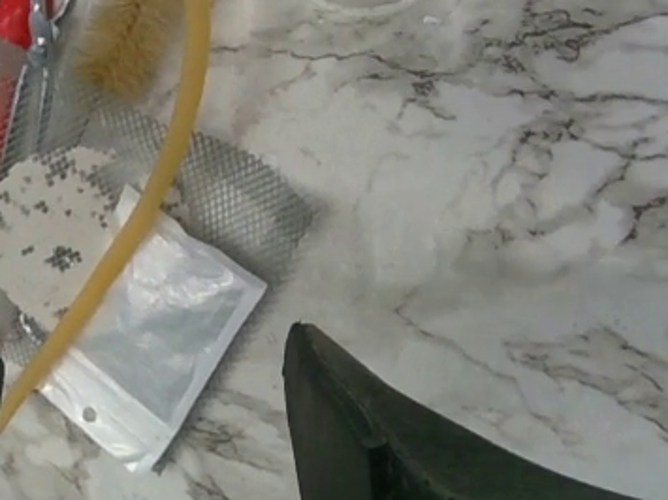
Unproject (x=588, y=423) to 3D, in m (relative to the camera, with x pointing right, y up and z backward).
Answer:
(0.068, -0.048, -0.243)

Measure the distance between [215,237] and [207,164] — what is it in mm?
25

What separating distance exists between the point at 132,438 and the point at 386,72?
16.3 cm

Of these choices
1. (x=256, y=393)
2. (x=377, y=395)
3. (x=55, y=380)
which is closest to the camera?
(x=377, y=395)

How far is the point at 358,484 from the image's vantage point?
91mm

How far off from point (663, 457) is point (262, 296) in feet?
0.40

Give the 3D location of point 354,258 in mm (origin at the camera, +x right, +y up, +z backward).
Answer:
(5, -3, -254)

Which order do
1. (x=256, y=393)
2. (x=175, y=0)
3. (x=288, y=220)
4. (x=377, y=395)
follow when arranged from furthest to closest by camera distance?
(x=256, y=393)
(x=288, y=220)
(x=175, y=0)
(x=377, y=395)

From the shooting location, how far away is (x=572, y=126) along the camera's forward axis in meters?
0.22

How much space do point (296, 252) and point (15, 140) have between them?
0.362 feet

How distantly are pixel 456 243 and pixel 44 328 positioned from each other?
160mm

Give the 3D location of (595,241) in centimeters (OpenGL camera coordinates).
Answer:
(6.6, 0.2, -22.9)

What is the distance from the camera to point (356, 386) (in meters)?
0.11

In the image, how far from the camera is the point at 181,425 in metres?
0.30

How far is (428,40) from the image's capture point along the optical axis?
0.753 feet

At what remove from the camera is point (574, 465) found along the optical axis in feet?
0.81

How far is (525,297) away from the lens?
24.0 cm

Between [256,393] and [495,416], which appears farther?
[256,393]

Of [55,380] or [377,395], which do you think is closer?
[377,395]

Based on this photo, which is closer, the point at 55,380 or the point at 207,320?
the point at 207,320

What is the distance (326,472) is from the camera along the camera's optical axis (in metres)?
0.11

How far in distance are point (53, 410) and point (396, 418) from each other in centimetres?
25.7

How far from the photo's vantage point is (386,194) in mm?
245
